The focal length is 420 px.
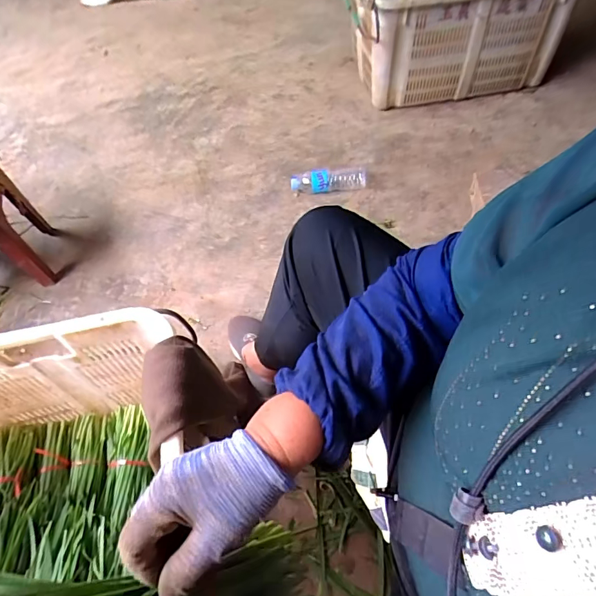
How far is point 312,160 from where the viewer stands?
4.585 ft

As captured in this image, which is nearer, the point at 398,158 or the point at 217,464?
the point at 217,464

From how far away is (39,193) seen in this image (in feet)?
4.633

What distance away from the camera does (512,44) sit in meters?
1.419

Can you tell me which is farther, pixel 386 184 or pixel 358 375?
pixel 386 184

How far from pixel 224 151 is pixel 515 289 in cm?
134.7

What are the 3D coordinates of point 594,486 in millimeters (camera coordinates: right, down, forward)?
(146, 93, 210)

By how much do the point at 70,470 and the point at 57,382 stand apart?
0.173 meters

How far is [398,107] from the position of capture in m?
1.533

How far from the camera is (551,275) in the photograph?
0.772 ft

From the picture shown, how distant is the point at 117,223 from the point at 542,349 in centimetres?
128.4

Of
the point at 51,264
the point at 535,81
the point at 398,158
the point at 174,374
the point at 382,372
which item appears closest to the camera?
the point at 382,372

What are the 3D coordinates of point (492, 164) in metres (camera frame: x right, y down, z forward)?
(0.612, -0.421, 1.338)

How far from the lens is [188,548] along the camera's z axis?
29.9cm

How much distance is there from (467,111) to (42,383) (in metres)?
1.558

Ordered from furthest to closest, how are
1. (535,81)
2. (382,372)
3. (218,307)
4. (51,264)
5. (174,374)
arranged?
(535,81) > (51,264) > (218,307) > (174,374) > (382,372)

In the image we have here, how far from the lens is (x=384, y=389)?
1.184 feet

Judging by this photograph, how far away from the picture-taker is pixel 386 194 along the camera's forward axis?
50.59 inches

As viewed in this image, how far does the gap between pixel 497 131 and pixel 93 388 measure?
143.2cm

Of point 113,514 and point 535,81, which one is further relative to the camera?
point 535,81

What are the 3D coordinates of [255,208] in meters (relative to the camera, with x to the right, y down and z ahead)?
(-0.127, -0.266, 1.258)

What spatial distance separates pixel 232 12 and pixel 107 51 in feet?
2.322

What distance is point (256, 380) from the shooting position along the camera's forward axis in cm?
89.2
